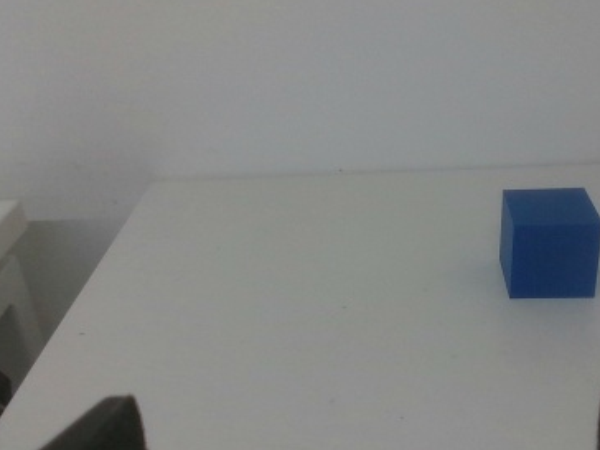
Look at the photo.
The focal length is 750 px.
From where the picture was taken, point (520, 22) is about 57.8 centimetres away.
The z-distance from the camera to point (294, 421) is 37.4 centimetres.
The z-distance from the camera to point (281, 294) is 48.4 centimetres.
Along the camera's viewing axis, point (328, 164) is 64.8 centimetres out.
